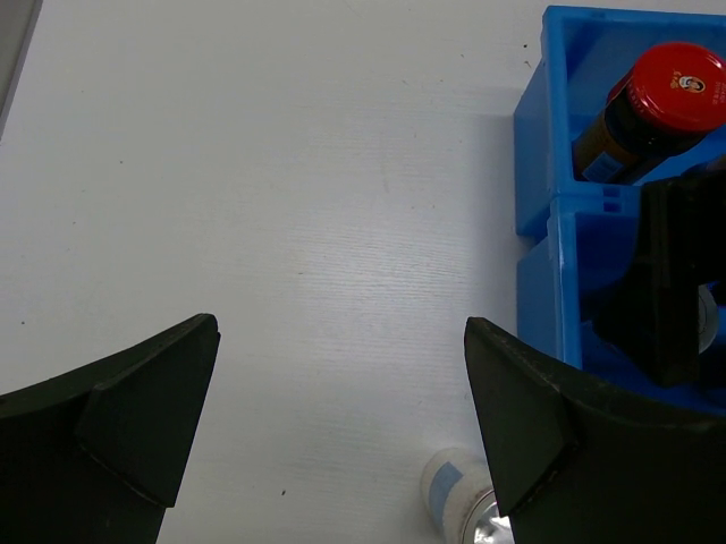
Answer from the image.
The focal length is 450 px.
Q: would 10 centimetres of forward travel leave the gripper short of the blue bin @ (591, 45)
Answer yes or no.
A: Yes.
Q: How much reach is still needed along the approach axis to get level with the red-capped dark cylindrical jar @ (666, 104)?
A: 17.5 centimetres.
Q: How far do the fingertips need to slide left or right to match up with the red-capped dark cylindrical jar @ (666, 104)?
A: Right: 19.8 centimetres.
Q: Relative to where the hand is now, is the blue bin @ (591, 45) left or right?
A: Right.
